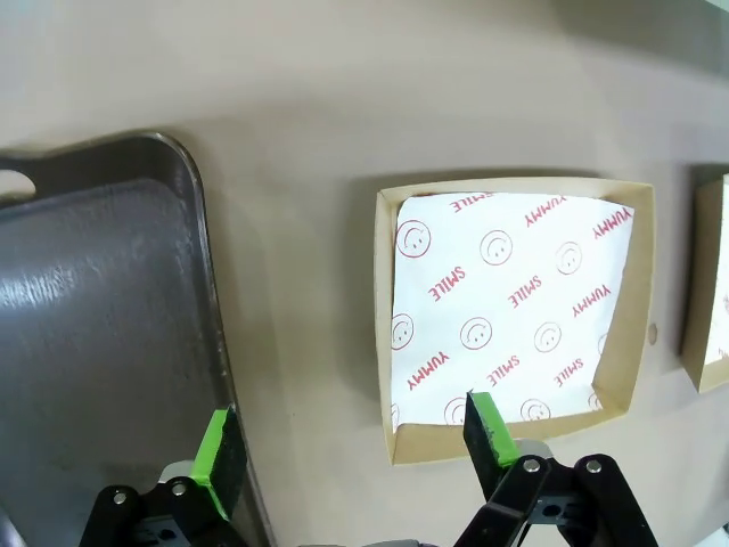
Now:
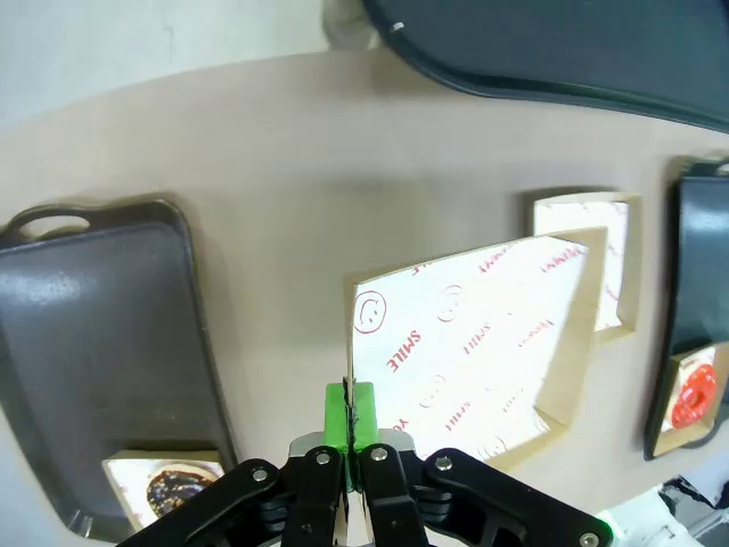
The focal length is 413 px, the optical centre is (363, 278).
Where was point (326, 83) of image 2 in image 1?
out of view
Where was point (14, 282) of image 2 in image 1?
out of view
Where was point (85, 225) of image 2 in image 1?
[30, 187]
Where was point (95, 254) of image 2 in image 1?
[45, 237]
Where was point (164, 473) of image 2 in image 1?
out of view
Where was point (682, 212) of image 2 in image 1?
out of view
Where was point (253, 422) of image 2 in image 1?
[302, 503]
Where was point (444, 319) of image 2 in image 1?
moved
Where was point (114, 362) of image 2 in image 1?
[80, 412]
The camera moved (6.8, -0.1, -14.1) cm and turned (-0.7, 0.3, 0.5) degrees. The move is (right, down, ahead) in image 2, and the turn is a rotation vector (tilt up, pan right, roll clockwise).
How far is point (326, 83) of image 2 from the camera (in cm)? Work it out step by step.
Match in image 1: out of view, so can't triangulate
Depth ≈ 30.6 cm
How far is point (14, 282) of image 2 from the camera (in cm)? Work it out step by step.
Match in image 1: out of view, so can't triangulate
Depth ≈ 30.7 cm
